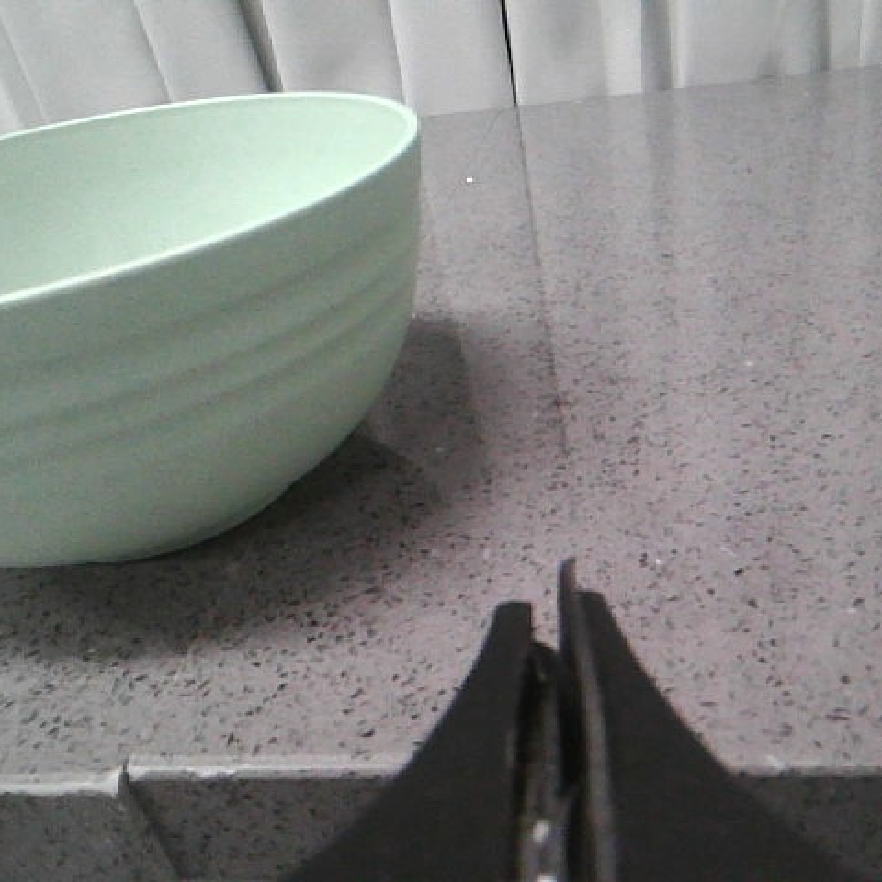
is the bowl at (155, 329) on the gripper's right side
no

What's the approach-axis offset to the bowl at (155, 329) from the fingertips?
roughly 7.8cm

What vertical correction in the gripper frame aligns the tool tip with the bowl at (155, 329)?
2.4cm up

